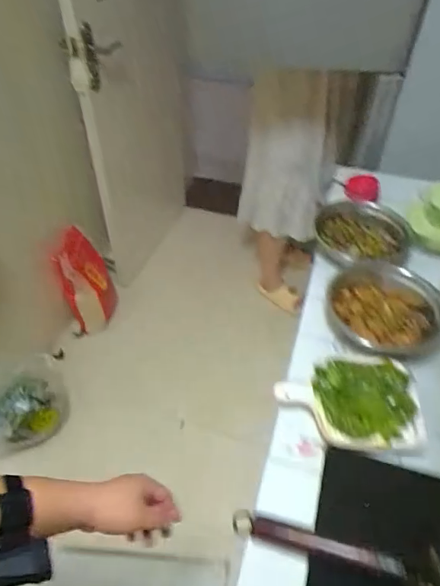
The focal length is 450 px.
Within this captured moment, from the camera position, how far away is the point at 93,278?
1.61 metres

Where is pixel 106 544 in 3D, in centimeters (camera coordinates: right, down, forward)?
(-31.5, 69.7, 125.1)

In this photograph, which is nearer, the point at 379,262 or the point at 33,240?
the point at 379,262

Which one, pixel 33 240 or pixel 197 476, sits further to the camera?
pixel 197 476

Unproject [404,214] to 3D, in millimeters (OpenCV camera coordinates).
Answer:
(399, -170, 975)

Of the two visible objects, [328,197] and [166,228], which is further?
[166,228]

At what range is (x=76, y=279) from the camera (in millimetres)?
1573

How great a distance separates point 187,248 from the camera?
7.342 ft

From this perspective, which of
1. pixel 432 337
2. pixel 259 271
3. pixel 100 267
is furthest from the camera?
pixel 259 271

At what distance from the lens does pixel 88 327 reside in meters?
1.71

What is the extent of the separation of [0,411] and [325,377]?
102.3cm

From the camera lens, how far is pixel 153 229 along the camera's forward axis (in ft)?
7.52

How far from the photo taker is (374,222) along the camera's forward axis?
3.147 feet

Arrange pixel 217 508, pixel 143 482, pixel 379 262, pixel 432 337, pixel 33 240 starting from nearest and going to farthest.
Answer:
pixel 143 482 < pixel 432 337 < pixel 379 262 < pixel 33 240 < pixel 217 508

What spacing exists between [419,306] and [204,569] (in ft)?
3.00

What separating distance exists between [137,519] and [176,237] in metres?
1.82

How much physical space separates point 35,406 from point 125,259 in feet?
3.52

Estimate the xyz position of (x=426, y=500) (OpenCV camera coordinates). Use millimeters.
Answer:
(264, 265, 577)

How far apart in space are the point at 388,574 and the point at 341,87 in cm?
122.5

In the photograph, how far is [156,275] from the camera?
2.22 m

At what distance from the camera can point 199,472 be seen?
1.51m

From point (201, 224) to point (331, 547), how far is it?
1.82 meters

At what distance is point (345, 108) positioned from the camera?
1.37 meters
